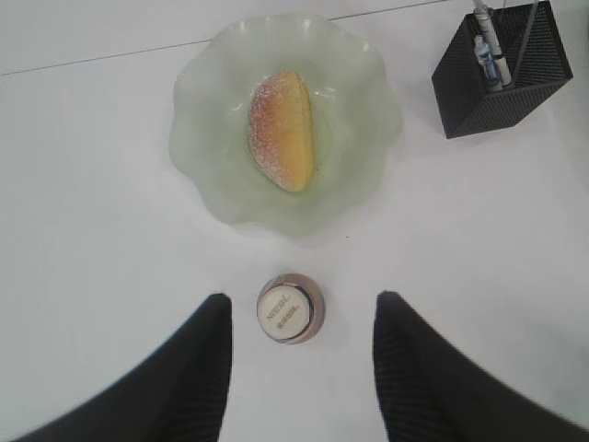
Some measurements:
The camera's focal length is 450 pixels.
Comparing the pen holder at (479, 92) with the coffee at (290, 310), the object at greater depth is the pen holder.
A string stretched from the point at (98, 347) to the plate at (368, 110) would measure 14 inches.
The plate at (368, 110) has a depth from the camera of 18 inches.
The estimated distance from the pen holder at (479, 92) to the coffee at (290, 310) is 10 inches.
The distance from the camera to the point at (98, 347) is 18 inches.
